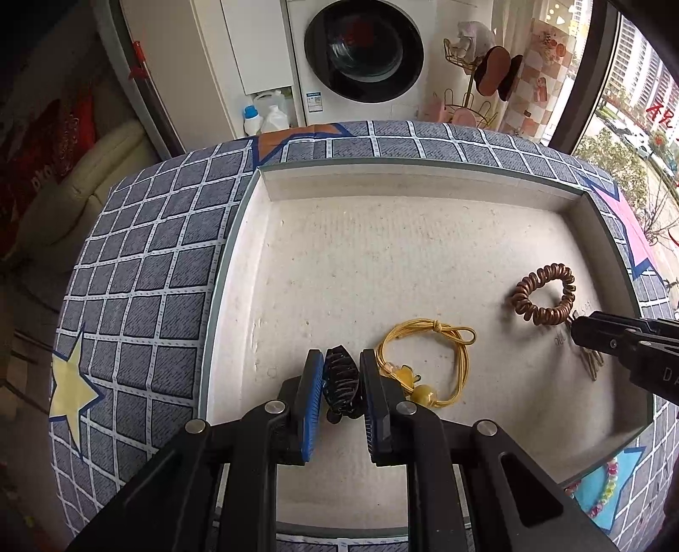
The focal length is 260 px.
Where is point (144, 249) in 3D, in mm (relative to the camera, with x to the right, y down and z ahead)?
(-183, -38, 191)

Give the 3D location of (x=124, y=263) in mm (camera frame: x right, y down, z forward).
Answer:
(-209, -26, 186)

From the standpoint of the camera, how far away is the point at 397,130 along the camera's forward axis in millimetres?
231

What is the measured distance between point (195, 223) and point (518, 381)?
26.6cm

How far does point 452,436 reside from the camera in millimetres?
64

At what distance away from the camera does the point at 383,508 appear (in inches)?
3.94

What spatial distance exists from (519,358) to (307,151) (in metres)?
0.240

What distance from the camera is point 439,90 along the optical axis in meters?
0.920

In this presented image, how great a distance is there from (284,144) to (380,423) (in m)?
0.253

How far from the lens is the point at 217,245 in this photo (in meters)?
0.183

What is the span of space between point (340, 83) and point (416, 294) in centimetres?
114.7

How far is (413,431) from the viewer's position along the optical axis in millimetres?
66

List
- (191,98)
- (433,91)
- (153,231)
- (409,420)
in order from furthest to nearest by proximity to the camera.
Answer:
(433,91) > (191,98) > (153,231) > (409,420)

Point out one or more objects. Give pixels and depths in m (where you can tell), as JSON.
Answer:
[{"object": "tray", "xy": [238, 271], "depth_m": 0.146}, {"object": "beaded bracelet", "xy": [605, 488]}, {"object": "bench", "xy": [140, 297], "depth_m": 0.167}, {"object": "yellow hair tie", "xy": [429, 361]}]

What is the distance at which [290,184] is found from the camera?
18.0 cm

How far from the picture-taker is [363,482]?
108mm

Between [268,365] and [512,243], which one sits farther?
[512,243]

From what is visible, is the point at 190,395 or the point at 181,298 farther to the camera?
the point at 181,298
